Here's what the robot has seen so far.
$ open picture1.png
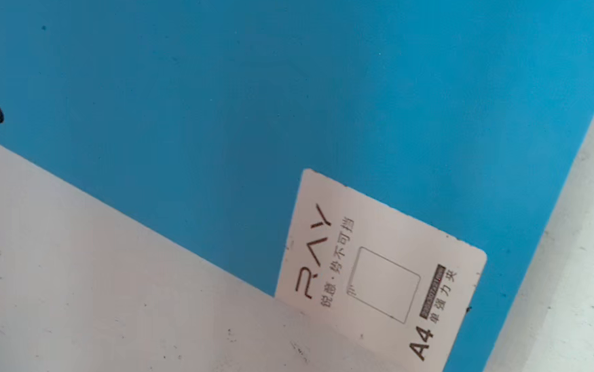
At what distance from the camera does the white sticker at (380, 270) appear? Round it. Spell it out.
eighteen centimetres
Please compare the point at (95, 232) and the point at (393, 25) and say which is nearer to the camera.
the point at (393, 25)
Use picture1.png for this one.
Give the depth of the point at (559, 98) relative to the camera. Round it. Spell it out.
fourteen centimetres
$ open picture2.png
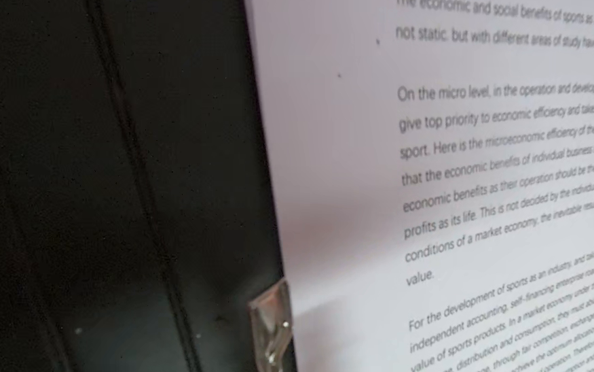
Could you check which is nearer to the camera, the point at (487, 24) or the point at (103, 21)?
the point at (103, 21)
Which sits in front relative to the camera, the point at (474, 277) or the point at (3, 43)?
the point at (3, 43)
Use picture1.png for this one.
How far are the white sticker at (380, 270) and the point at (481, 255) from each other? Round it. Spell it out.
four centimetres
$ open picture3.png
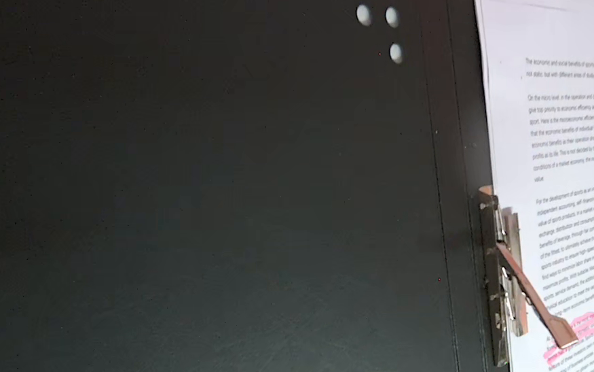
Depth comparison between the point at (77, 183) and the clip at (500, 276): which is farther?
the clip at (500, 276)
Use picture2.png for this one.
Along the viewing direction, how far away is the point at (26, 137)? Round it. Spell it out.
nine centimetres
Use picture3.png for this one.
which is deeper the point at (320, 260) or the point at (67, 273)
the point at (320, 260)
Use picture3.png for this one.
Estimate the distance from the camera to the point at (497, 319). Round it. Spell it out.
twenty-four centimetres
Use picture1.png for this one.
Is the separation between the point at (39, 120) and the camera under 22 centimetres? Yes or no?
no
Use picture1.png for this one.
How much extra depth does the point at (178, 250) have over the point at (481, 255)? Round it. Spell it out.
eleven centimetres
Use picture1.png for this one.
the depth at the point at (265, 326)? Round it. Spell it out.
twenty-four centimetres
